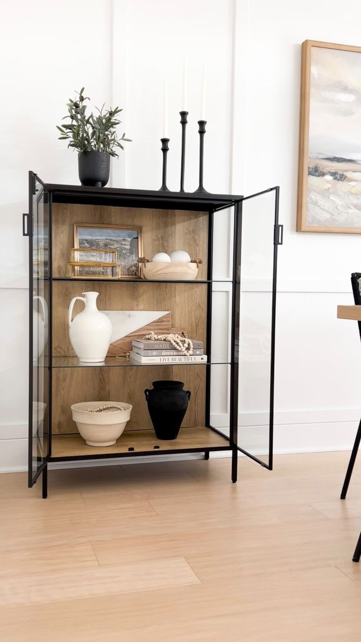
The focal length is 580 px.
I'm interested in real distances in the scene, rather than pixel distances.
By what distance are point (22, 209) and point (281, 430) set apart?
1778 millimetres

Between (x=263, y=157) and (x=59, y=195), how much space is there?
3.81ft

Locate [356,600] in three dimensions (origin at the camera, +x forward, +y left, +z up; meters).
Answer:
(1.65, -0.50, -0.80)

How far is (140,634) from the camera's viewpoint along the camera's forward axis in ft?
4.83

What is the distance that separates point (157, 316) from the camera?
2.93 m

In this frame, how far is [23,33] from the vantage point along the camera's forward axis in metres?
2.68

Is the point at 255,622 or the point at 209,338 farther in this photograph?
the point at 209,338

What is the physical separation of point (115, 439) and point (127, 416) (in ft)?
0.38

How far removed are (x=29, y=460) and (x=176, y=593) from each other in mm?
786

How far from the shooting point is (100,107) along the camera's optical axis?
2.79 m

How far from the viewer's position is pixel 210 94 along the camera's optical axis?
117 inches

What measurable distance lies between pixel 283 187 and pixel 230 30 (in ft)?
2.76

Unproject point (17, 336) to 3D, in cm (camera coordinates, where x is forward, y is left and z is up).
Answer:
(277, 78, -7)

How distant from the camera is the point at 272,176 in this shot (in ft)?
10.2

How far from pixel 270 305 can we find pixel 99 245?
0.87 meters

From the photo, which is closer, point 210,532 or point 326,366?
point 210,532

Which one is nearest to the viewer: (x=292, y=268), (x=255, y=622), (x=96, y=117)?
(x=255, y=622)

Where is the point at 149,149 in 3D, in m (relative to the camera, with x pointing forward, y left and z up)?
(2.88, 0.15, 0.85)

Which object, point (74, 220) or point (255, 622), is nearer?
point (255, 622)

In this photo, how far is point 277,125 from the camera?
3086 millimetres

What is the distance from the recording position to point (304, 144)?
3070 mm

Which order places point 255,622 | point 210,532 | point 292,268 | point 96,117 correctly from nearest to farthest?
point 255,622, point 210,532, point 96,117, point 292,268

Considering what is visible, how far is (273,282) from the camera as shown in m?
2.46
